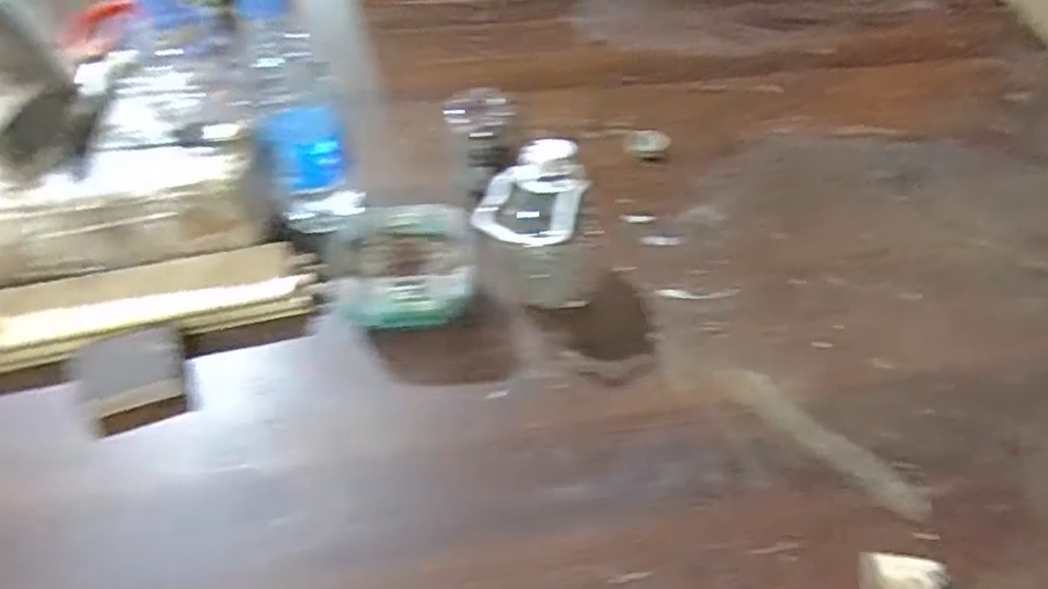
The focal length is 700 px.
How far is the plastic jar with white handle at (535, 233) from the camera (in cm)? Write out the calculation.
Endpoints: (539, 138), (539, 308)
True span ≈ 13.3 cm
Span in pixels = 308 - 138 = 170 px
Distance = focal length * true span / span in pixels = 700 * 13.3 / 170 = 54.8 cm
